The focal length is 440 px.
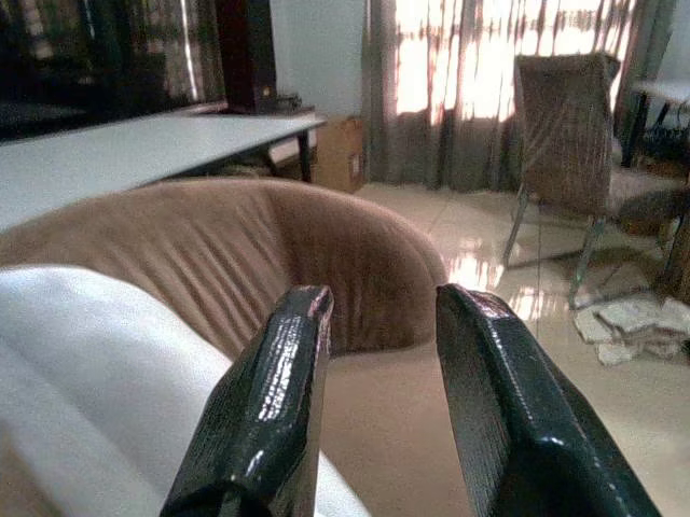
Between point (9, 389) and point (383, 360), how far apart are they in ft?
2.042

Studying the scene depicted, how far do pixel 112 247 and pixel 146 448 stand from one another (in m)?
0.352

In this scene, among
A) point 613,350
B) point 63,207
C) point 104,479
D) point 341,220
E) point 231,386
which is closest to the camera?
point 231,386

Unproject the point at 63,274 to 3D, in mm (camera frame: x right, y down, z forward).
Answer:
(-228, 12, 346)

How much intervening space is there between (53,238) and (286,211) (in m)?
0.360

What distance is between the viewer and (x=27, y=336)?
0.300 metres

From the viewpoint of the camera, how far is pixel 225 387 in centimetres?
6.8

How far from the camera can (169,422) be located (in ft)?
1.032

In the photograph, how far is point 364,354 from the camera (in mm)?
848

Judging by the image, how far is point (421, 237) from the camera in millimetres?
841

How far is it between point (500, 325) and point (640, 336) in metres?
1.548

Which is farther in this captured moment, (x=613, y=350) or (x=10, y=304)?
(x=613, y=350)

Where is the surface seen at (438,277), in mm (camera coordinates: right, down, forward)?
(170, 36, 841)

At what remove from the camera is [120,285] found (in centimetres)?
38.4

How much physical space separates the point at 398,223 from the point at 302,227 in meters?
0.182

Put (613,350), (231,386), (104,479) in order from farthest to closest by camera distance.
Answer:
1. (613,350)
2. (104,479)
3. (231,386)

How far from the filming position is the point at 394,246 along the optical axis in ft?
2.653

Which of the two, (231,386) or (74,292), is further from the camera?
(74,292)

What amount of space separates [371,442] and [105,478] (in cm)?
40.0

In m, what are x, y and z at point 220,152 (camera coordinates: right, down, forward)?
(-0.283, -0.233, 0.959)

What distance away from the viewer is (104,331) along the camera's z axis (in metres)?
0.330

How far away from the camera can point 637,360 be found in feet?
4.238

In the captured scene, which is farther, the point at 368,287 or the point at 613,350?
the point at 613,350
